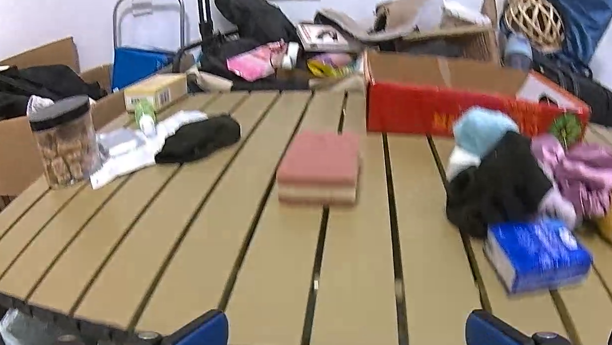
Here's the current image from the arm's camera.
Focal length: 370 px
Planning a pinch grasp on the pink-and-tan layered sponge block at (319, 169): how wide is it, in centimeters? About 7.3cm.
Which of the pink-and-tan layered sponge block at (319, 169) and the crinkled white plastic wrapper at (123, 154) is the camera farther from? The crinkled white plastic wrapper.
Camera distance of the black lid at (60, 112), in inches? About 12.7in.
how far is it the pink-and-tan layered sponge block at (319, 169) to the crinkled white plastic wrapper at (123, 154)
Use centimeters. About 29.0cm.
